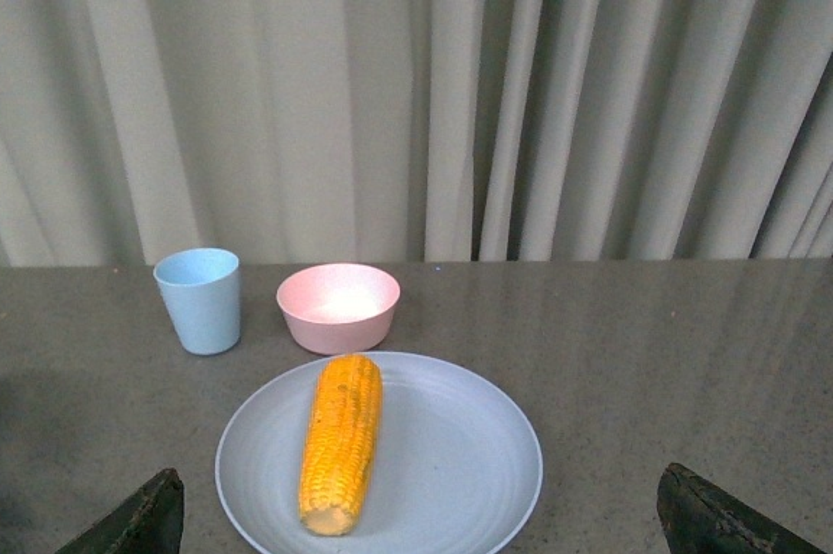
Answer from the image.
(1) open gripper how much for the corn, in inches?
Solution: roughly 1.8 in
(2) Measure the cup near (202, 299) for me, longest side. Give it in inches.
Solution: roughly 4.1 in
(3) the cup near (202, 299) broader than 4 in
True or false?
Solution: false
